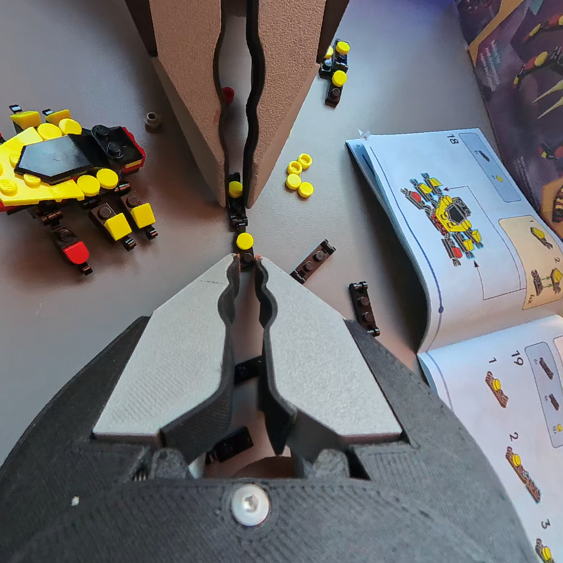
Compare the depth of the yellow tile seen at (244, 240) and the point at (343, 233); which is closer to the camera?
the yellow tile seen at (244, 240)
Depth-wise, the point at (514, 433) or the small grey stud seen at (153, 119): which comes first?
the small grey stud seen at (153, 119)
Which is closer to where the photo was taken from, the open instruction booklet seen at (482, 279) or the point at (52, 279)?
the point at (52, 279)
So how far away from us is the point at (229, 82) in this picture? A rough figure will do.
roughly 18 centimetres
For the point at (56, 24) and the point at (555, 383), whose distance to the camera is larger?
the point at (555, 383)
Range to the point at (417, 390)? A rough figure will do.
roughly 8 centimetres
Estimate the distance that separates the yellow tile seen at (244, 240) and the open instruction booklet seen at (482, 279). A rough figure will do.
roughly 12 centimetres
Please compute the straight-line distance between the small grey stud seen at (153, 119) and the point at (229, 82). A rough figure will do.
roughly 5 centimetres
